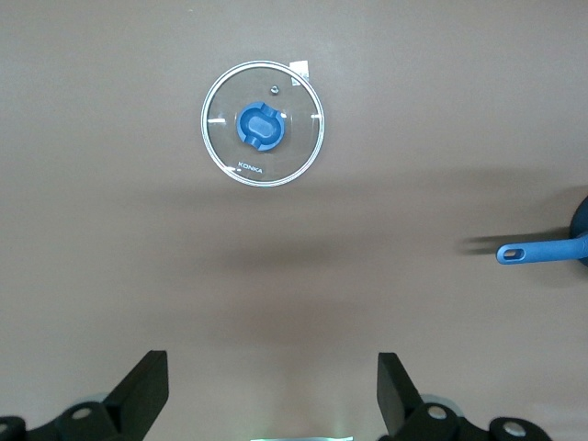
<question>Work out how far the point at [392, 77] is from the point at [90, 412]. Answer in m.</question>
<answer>0.500 m.</answer>
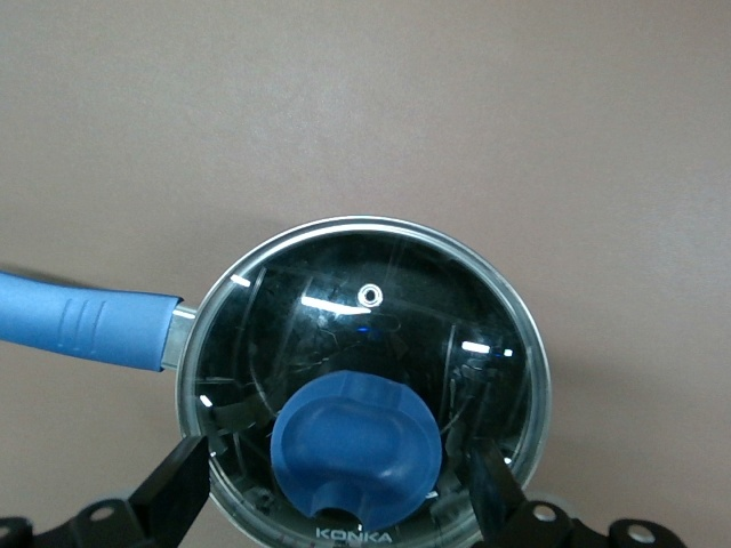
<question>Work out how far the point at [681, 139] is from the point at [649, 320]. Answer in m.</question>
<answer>0.114 m.</answer>
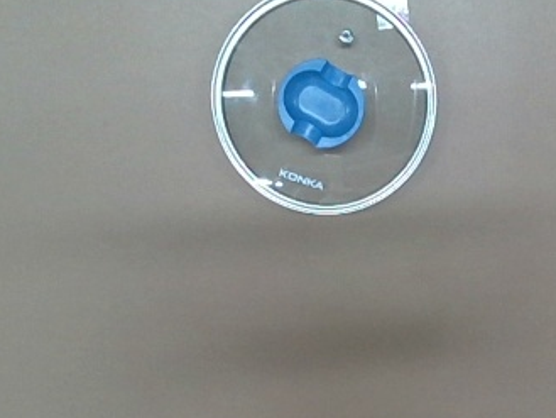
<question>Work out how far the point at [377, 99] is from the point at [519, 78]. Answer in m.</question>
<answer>0.110 m.</answer>
